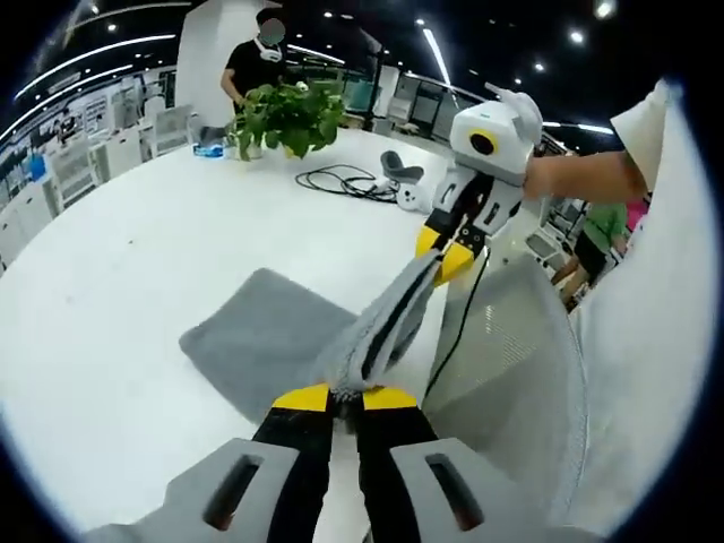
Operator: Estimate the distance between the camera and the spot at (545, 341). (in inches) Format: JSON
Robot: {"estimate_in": 8.3}
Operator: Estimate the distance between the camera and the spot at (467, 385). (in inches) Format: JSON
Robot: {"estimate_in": 10.2}
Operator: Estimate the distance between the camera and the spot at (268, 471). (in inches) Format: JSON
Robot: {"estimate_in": 1.8}
